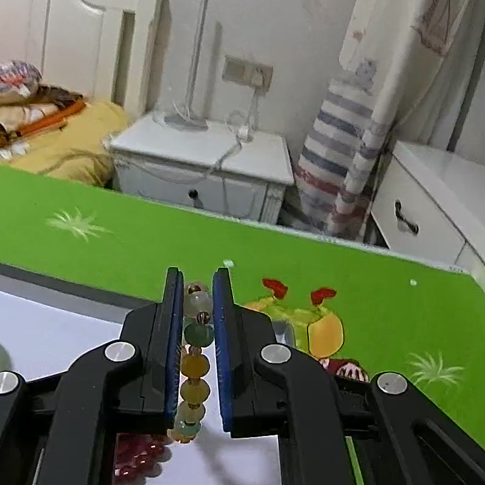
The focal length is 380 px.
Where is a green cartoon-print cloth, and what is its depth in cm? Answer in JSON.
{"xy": [418, 320], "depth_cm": 31.5}
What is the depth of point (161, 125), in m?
1.249
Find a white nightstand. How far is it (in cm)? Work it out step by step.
Location: (162, 162)
Edge pixels: (110, 146), (293, 183)
Span in pixels = √((293 − 110)² + (183 − 146)²) = 187 px
Physical span ≈ 52.1 cm
Depth = focal length × physical span ÷ span in pixels = 380 × 52.1 ÷ 187 = 105.9 cm
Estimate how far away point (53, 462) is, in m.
0.044
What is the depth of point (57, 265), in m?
0.322
